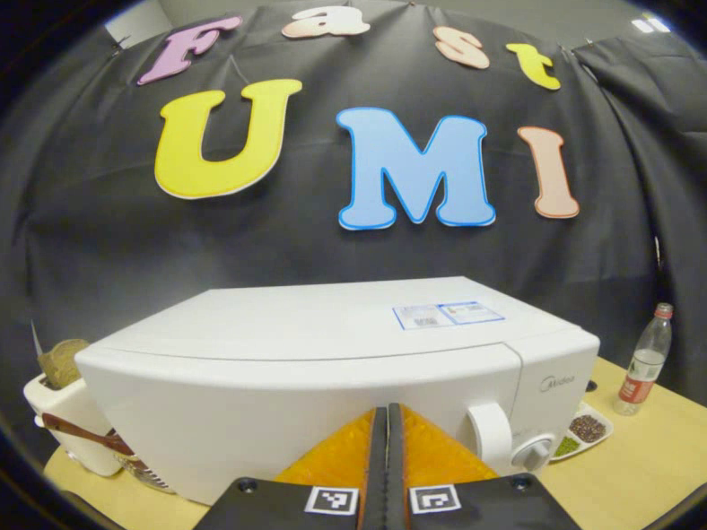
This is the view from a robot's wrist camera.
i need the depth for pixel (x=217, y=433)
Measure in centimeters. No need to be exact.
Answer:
~15 cm
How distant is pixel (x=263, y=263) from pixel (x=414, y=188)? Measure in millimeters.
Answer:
~358 mm
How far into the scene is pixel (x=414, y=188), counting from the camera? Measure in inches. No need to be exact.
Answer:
~23 in
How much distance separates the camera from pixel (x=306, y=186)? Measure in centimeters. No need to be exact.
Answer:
~56 cm
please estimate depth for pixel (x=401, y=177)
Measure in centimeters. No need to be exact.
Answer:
~58 cm
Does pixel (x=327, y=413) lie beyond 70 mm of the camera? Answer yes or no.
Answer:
yes
